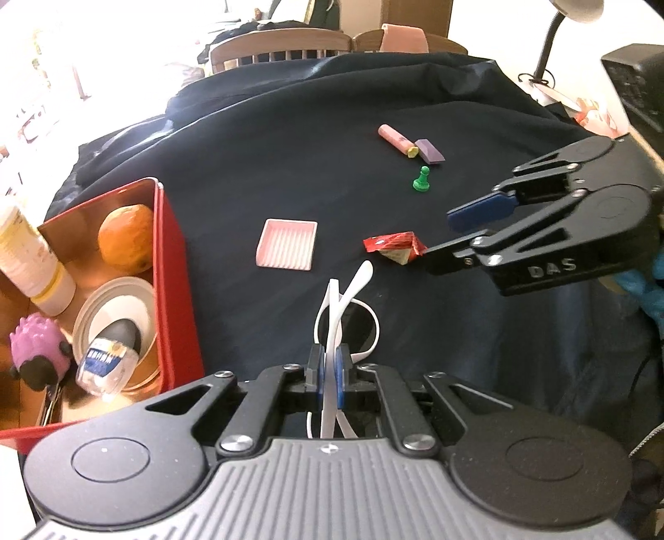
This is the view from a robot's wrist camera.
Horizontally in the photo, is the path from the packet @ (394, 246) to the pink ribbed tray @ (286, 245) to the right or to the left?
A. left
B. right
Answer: A.
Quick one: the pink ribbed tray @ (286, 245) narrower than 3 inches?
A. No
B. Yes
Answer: B.
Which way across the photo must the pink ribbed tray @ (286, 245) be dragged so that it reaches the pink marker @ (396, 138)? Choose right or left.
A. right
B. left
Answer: A.
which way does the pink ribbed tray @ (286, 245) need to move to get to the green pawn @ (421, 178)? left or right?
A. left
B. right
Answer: B.
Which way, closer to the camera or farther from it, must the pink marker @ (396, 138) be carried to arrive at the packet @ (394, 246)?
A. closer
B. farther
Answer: A.
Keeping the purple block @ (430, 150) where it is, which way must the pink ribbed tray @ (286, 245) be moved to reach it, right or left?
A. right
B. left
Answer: A.
